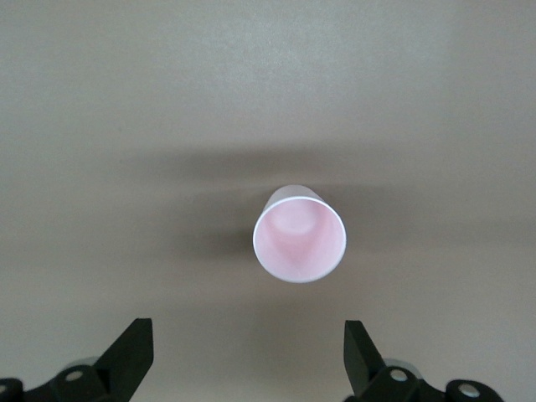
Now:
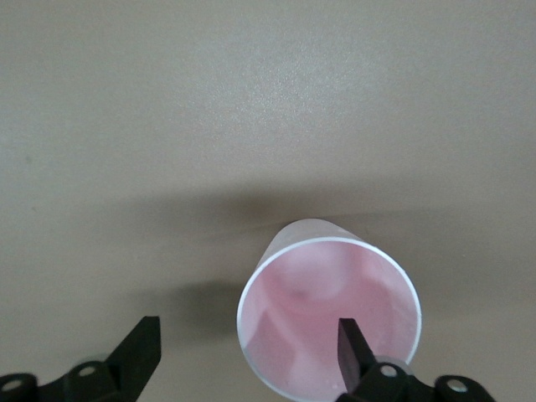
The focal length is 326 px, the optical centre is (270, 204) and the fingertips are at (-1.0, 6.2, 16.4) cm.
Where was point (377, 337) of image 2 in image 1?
[321, 257]
